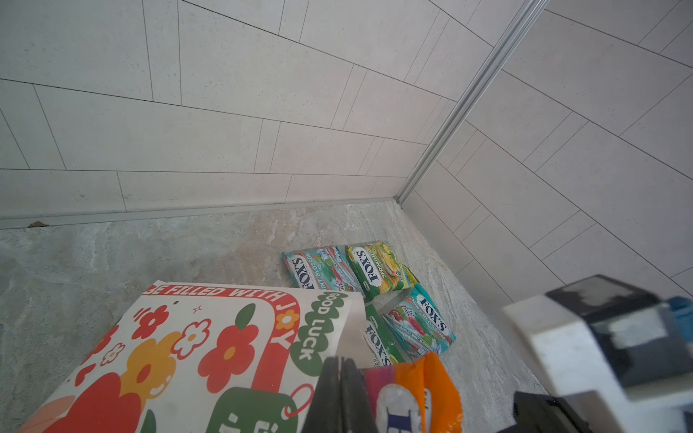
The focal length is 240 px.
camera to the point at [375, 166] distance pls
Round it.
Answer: ~0.75 m
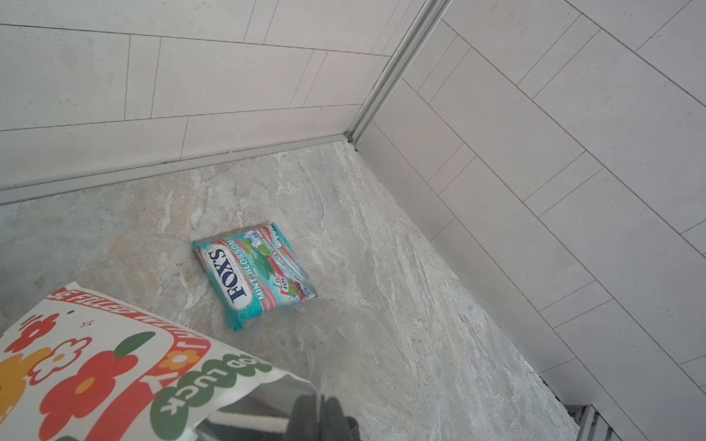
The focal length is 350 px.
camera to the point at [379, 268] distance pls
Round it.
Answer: ~0.66 m
